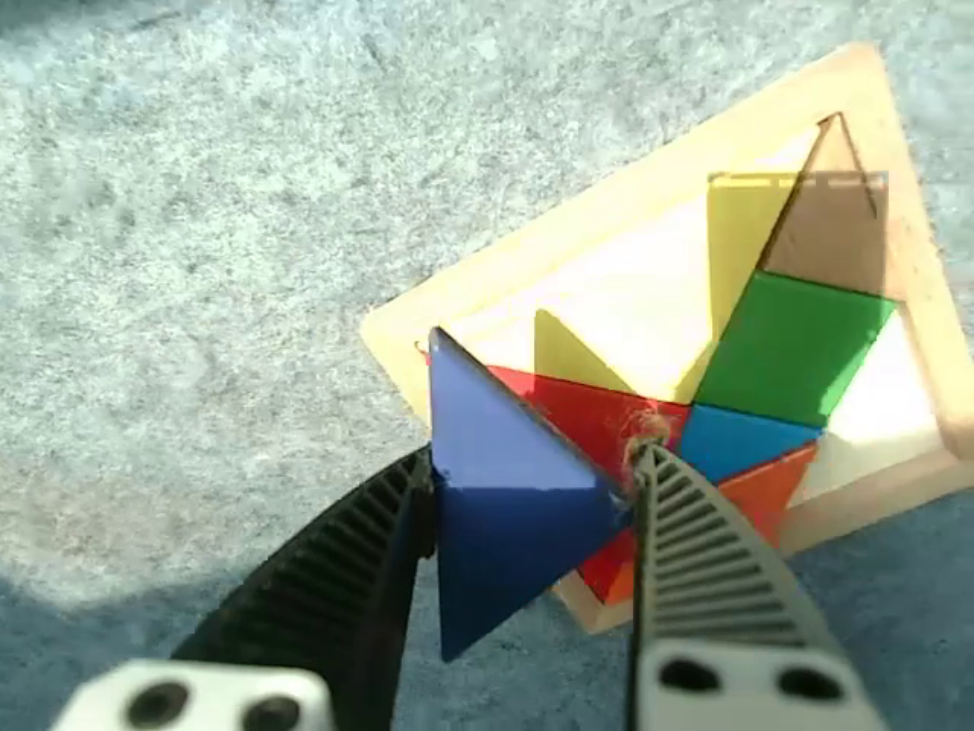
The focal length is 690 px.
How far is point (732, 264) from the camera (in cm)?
15.2
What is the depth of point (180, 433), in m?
0.187
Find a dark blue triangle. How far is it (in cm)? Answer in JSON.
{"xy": [493, 488], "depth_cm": 11.8}
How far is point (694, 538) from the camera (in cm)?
9.8
